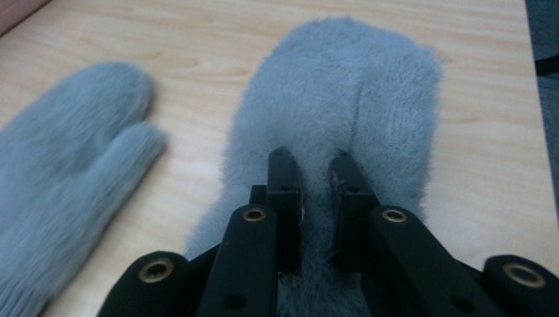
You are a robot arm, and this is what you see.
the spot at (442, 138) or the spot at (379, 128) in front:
the spot at (379, 128)
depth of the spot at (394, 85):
4.1 inches
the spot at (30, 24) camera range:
12.1 inches
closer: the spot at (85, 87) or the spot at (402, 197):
the spot at (402, 197)
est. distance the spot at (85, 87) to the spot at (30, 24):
7.4 inches
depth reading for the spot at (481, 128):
8.0 inches
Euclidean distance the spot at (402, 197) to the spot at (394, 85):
1.6 inches
